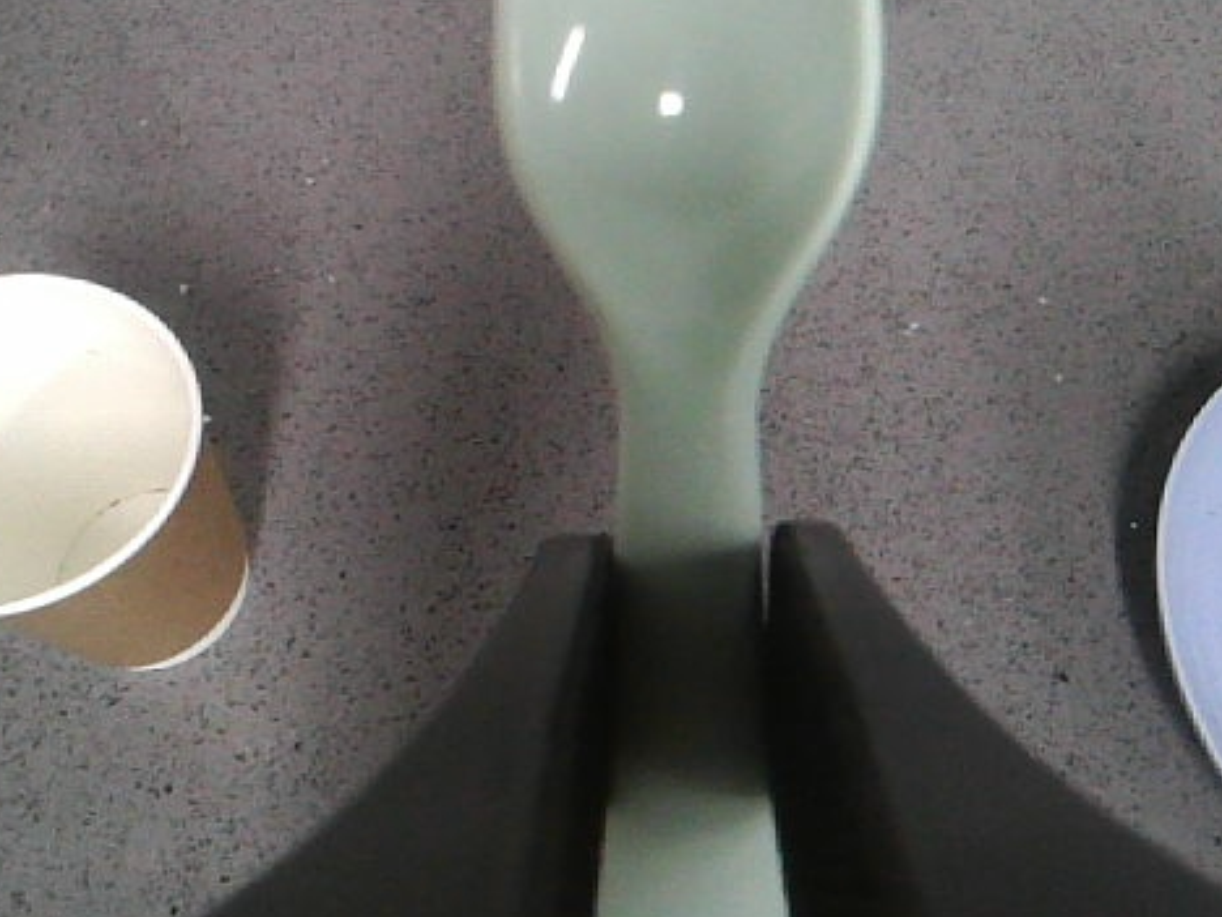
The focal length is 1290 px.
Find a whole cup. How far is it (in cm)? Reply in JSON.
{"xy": [53, 502], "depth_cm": 40.4}
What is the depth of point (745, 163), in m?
0.144
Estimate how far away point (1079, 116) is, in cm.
55.5
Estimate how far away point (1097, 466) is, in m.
0.477
